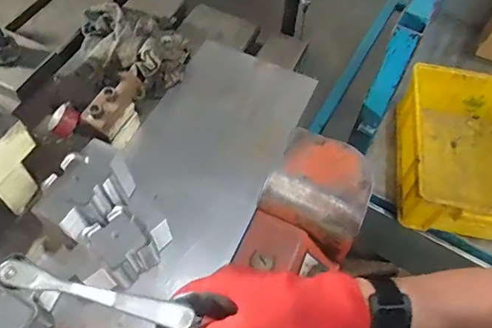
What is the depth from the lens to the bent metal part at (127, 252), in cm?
49.8
